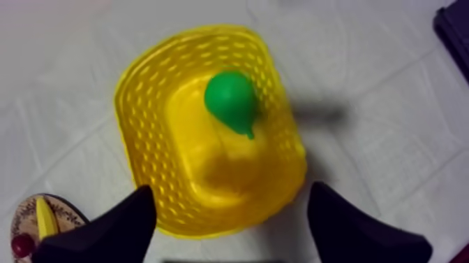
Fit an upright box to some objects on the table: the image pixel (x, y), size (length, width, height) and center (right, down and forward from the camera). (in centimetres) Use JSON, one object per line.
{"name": "yellow plastic basket", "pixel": [206, 179], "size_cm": [21.4, 17.9, 9.9], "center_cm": [-2.7, 0.2, 31.9]}

